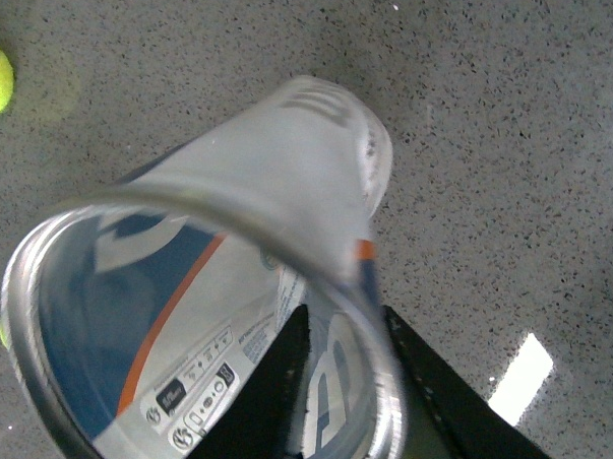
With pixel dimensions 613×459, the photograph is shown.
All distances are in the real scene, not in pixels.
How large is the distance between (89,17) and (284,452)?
1.041 feet

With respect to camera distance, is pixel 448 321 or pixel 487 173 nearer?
pixel 487 173

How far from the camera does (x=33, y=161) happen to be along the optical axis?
1.045ft

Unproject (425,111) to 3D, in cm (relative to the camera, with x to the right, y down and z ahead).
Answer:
(6.9, -6.9, 23.9)

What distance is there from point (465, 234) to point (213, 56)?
195mm

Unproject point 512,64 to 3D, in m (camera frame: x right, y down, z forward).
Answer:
(0.112, -0.090, 0.222)

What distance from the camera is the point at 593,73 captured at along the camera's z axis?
215 mm

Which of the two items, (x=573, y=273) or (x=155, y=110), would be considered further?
(x=155, y=110)

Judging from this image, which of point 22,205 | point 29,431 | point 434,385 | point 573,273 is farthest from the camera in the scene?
point 29,431

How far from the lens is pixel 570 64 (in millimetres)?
216

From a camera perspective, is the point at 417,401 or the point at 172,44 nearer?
the point at 417,401

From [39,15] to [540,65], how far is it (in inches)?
12.98

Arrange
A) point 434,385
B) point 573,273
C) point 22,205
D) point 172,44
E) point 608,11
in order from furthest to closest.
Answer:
point 22,205
point 172,44
point 573,273
point 608,11
point 434,385

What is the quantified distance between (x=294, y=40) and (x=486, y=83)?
115mm

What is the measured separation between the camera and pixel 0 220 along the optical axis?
0.341 meters

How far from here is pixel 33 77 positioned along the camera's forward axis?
30.0 cm

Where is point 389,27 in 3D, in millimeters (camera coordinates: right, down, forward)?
(47, -115, 232)

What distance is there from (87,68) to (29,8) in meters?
0.059

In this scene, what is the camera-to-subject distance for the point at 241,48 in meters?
0.256

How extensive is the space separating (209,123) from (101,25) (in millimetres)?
102

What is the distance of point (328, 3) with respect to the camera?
237mm

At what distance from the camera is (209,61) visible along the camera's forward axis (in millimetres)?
263

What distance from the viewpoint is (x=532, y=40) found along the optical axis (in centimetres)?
21.7
